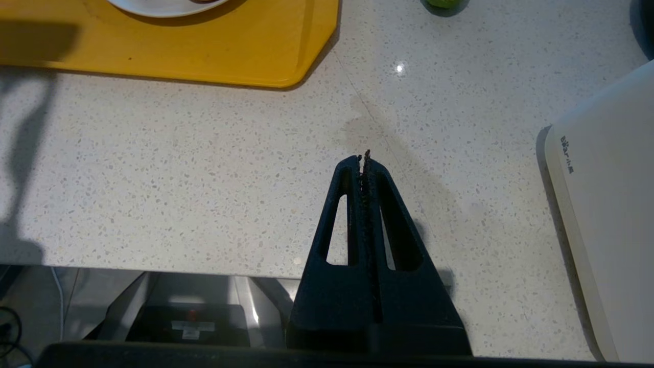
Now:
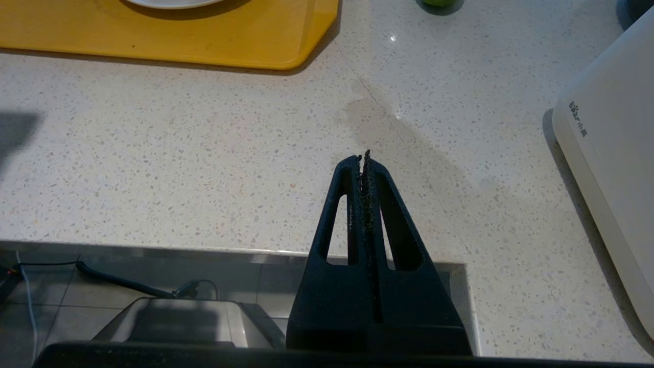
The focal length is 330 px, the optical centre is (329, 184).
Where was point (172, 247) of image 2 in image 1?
[185, 271]
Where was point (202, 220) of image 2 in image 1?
[210, 245]
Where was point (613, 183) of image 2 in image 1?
[590, 222]
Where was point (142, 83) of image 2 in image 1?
[143, 101]
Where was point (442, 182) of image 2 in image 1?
[433, 206]
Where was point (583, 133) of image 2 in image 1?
[570, 169]
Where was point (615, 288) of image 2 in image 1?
[581, 308]
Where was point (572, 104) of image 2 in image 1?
[563, 139]
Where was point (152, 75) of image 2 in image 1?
[151, 92]
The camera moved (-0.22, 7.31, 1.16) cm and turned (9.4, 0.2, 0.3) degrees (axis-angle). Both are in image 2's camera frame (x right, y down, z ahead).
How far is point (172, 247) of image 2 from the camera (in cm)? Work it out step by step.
Match in image 1: (185, 271)
Lens distortion: small
Without the rotation = (185, 271) rotated by (-9.4, -0.2, -0.3) degrees = (176, 333)
Parallax in y = 333 − 247 = 86 px
Pixels from centre = 333 − 184 = 149 px
Depth = (focal length × move down − pixels from centre × move ahead) / parallax = (330 × 7.31 − 149 × 1.16) / 86 = (2412.3 − 172.84) / 86 = 2239.46 / 86 = 26.0 cm
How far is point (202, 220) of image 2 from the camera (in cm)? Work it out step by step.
Match in image 1: (210, 245)
Lens distortion: small
Without the rotation = (210, 245) rotated by (-9.4, -0.2, -0.3) degrees = (204, 304)
Parallax in y = 304 − 220 = 84 px
Pixels from centre = 304 − 184 = 120 px
Depth = (focal length × move down − pixels from centre × move ahead) / parallax = (330 × 7.31 − 120 × 1.16) / 84 = (2412.3 − 139.2) / 84 = 2273.1 / 84 = 27.1 cm
